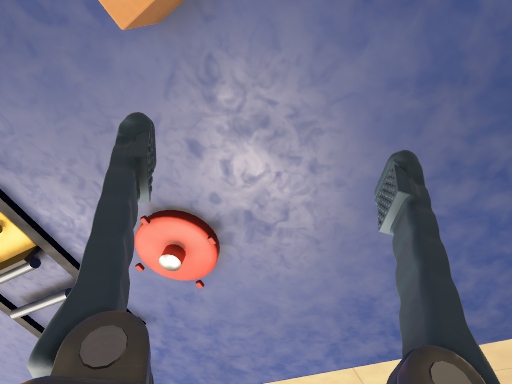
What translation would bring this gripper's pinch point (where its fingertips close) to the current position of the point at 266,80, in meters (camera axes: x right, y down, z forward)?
(0.005, -0.114, 0.202)

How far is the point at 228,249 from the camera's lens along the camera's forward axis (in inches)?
20.78

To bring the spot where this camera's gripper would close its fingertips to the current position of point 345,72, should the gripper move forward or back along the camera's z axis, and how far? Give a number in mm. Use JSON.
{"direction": "forward", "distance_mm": 187}

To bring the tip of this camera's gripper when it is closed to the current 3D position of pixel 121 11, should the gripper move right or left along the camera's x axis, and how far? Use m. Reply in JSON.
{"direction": "left", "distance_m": 0.125}

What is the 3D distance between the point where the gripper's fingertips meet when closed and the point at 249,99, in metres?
0.237

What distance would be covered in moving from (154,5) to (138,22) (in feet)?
0.082

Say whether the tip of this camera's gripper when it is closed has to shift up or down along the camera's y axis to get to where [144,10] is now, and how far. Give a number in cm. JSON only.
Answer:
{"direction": "up", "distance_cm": 13.8}

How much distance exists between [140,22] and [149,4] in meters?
0.034

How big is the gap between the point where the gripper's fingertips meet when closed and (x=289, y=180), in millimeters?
273

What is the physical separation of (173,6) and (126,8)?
75mm

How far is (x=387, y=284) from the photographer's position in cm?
53.1

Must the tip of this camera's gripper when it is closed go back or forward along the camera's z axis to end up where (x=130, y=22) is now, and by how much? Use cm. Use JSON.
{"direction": "forward", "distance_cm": 10.2}

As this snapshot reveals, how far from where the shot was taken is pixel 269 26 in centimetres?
34.6

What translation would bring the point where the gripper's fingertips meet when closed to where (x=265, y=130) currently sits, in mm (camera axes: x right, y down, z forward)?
(4, -61, 235)

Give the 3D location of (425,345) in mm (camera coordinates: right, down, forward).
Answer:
(42, 38, 77)

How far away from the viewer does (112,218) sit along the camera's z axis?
4.03 inches

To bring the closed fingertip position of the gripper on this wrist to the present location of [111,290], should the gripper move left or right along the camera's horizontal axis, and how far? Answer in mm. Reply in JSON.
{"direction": "left", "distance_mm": 45}

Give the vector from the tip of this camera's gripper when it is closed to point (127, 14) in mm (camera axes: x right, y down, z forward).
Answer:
(-120, -135, 98)

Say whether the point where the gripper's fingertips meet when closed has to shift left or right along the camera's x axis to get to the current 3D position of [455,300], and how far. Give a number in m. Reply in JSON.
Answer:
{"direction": "right", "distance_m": 0.051}

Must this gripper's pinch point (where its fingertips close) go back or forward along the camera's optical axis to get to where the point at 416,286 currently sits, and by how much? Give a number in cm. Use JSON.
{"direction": "back", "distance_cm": 7.4}
